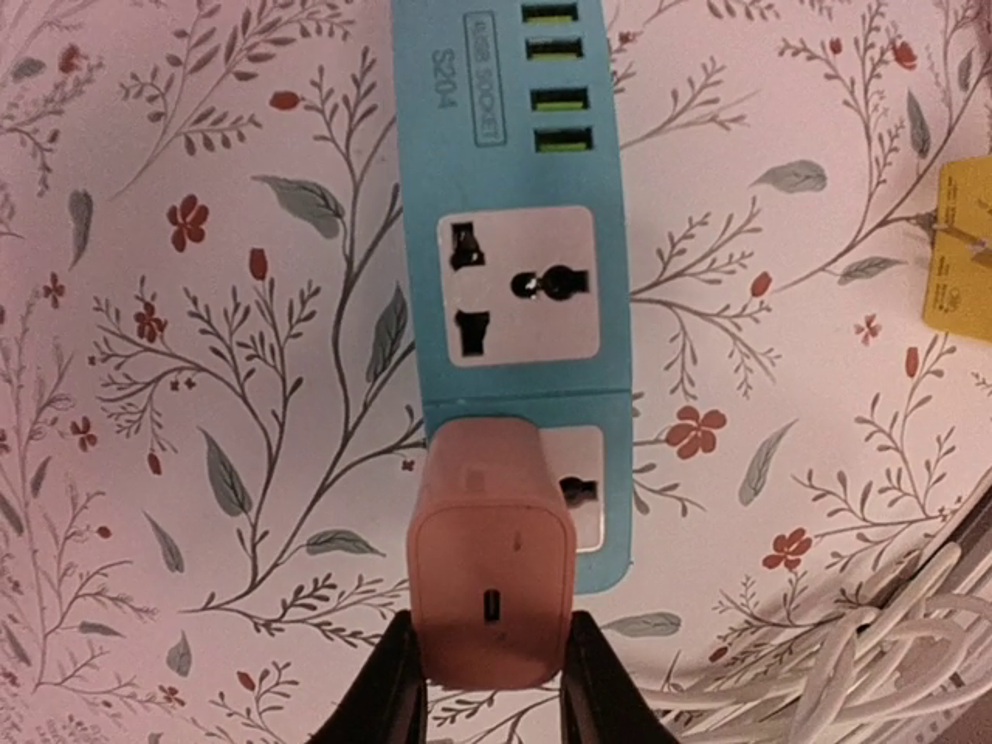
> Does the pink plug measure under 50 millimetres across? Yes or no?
yes
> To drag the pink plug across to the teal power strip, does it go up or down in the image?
up
